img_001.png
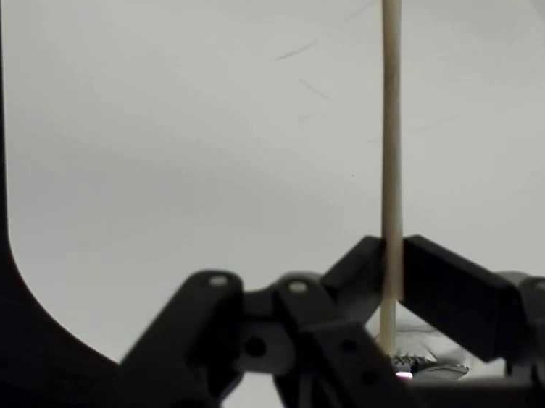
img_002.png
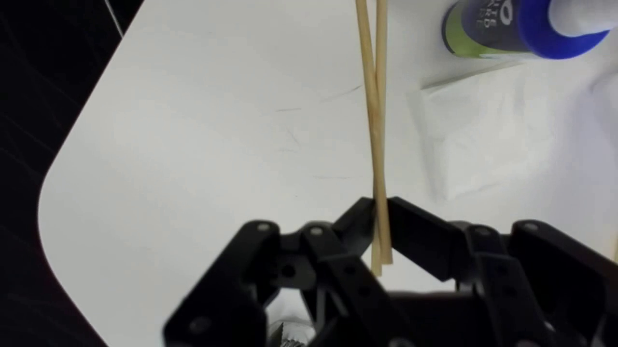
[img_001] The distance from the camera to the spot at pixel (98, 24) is 29.4 cm.
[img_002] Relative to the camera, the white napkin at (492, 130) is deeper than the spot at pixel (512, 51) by 9.6 cm.
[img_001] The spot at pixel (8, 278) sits 164.4 cm from the camera.
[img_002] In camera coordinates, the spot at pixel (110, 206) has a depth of 37.9 cm.
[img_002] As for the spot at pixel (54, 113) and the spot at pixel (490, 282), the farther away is the spot at pixel (54, 113).
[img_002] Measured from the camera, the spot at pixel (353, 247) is 14.1 cm away.
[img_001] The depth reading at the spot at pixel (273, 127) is 32.3 cm.
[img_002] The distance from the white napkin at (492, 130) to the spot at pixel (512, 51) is 11.1 cm.
